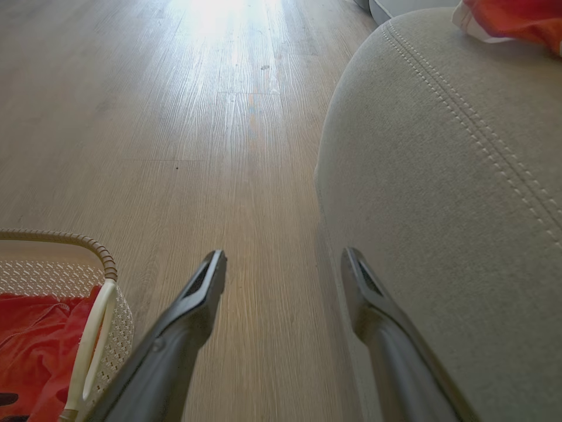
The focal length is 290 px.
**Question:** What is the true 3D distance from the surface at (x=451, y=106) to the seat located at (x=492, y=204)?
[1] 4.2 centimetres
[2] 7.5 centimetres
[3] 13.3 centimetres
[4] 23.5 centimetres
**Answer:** 2

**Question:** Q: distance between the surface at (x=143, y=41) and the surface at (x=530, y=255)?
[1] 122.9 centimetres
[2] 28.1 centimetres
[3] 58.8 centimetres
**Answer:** 1

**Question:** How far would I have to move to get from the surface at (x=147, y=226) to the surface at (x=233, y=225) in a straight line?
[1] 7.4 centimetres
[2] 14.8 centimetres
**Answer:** 2

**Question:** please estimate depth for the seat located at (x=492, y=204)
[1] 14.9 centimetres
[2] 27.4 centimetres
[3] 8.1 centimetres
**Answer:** 1

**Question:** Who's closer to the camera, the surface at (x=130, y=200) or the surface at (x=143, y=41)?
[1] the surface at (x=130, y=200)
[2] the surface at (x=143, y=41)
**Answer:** 1

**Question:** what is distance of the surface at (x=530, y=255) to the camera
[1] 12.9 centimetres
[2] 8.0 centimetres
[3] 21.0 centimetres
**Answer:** 1

